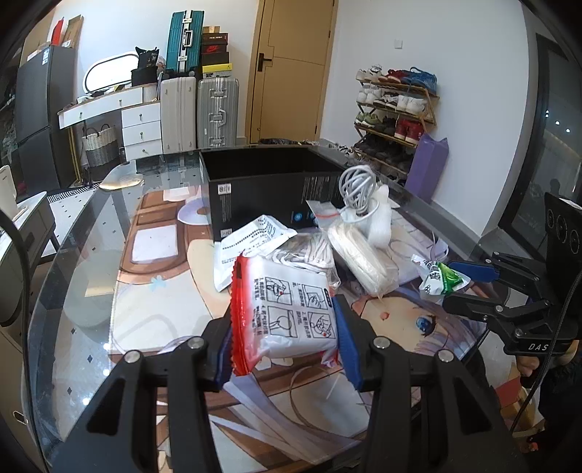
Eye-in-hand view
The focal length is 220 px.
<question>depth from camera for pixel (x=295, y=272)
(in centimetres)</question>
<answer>approximately 11.8cm</answer>
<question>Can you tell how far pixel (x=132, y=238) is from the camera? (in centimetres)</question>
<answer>approximately 22.6cm</answer>
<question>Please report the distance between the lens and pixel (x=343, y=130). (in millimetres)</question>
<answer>approximately 2219mm</answer>
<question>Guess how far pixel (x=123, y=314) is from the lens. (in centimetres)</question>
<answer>approximately 14.7cm</answer>
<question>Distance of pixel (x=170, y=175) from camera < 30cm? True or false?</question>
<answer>false</answer>
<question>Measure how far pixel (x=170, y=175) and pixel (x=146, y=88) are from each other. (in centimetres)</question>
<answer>approximately 159.7cm</answer>
